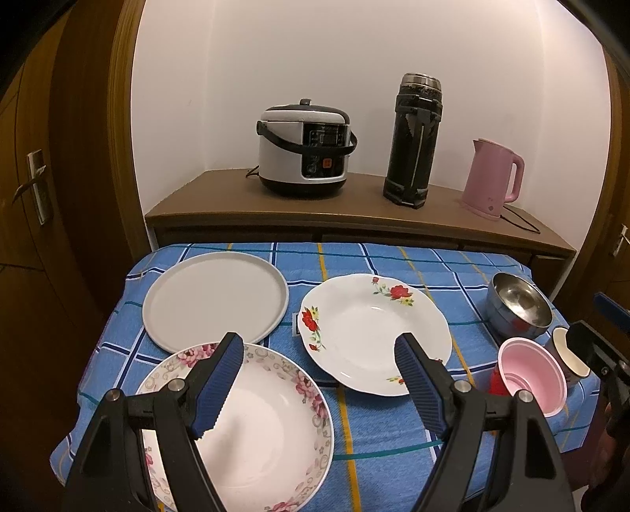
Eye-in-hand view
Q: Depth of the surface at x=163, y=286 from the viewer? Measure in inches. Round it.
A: 12 inches
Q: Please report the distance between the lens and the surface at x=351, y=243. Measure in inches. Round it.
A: 18 inches
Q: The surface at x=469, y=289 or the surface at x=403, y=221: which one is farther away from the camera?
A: The surface at x=403, y=221
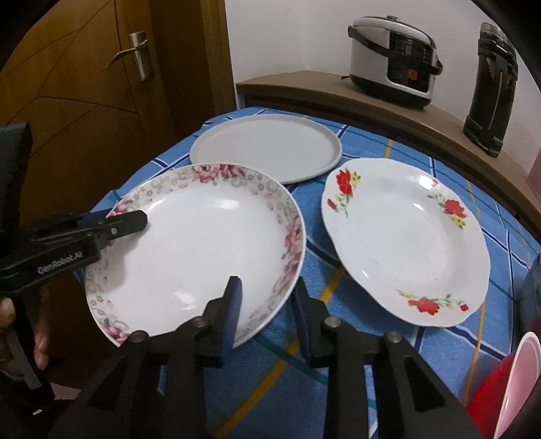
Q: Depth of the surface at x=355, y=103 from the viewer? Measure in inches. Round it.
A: 12 inches
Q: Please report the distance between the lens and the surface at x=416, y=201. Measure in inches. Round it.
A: 7 inches
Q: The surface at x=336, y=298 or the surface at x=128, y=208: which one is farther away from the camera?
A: The surface at x=128, y=208
